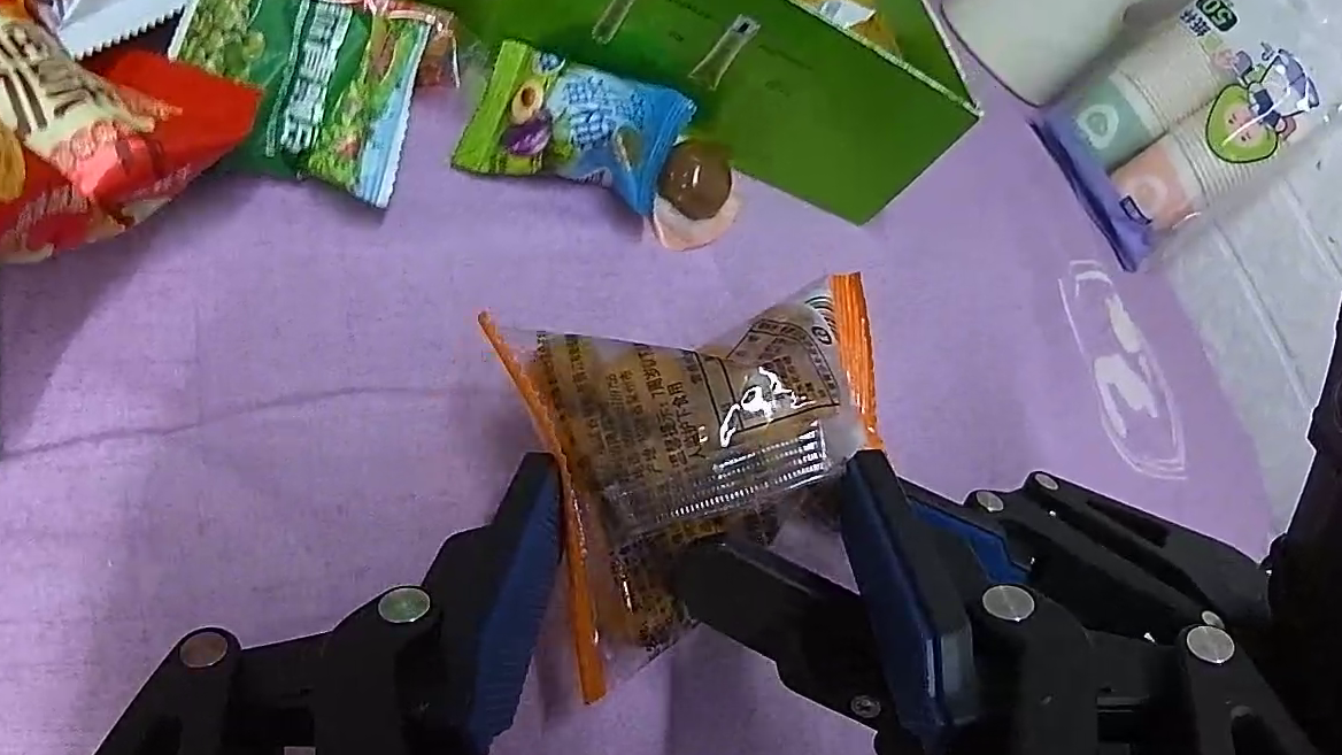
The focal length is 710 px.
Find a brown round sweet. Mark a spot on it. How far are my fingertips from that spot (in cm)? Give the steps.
Where the fingertips would meet: pixel (703, 471), depth ≈ 13.1 cm
Brown round sweet: pixel (699, 177), depth ≈ 21.9 cm
Ahead = object depth - fingertip depth = 21.9 - 13.1 = 8.8 cm
Right of the fingertips ≈ -0.2 cm
Down from the fingertips ≈ -6.9 cm
Straight-line distance = √(ahead² + right² + down²) = √(8.8² + (-0.2)² + (-6.9)²) = 11.2 cm
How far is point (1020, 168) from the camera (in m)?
0.44
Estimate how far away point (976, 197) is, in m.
0.37
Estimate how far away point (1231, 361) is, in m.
0.47
